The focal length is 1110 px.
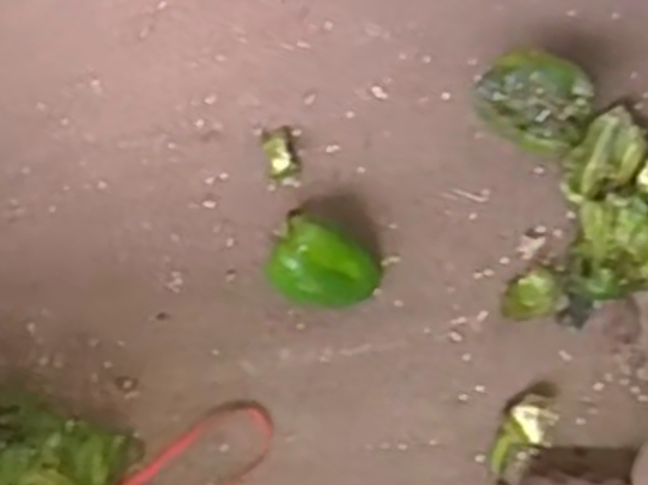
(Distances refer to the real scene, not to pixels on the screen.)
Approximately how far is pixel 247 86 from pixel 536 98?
0.734 feet

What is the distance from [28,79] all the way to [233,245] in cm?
21.1

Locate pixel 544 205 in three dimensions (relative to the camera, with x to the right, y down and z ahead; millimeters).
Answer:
(166, -27, 825)

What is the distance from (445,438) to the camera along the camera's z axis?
2.613ft

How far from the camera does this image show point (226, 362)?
0.81 metres

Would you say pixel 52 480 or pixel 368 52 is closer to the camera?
pixel 52 480

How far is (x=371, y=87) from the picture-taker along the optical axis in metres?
0.85

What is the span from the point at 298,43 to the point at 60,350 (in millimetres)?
288

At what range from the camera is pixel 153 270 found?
0.83 meters

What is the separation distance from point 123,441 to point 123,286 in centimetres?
11.2

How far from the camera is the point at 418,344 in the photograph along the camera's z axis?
0.81 meters

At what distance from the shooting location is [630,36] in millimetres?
859

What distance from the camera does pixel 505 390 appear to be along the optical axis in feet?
2.61

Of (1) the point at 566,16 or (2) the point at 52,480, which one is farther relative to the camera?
(1) the point at 566,16

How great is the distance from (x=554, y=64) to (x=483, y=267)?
0.521ft

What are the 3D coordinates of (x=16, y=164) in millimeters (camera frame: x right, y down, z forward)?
(-228, -59, 860)

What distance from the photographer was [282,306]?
81.7cm

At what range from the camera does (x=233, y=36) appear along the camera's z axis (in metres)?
0.87

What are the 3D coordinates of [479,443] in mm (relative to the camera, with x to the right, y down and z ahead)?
(111, 143, 792)

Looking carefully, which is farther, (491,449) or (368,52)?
(368,52)

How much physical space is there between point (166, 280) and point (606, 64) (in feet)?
1.24
